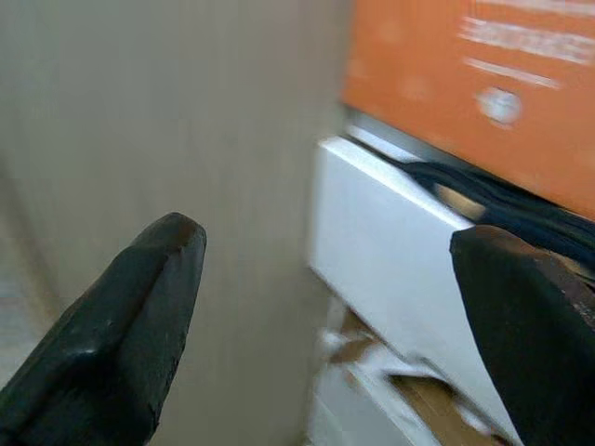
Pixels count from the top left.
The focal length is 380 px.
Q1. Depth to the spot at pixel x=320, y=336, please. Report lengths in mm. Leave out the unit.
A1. 527

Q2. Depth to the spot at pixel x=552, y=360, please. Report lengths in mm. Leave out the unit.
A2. 64

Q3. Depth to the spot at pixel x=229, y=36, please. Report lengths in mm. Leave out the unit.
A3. 261

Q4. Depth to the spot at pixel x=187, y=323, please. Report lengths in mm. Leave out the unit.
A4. 86

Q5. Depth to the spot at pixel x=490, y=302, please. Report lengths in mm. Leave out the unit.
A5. 82

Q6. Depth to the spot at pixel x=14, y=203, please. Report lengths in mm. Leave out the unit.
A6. 239

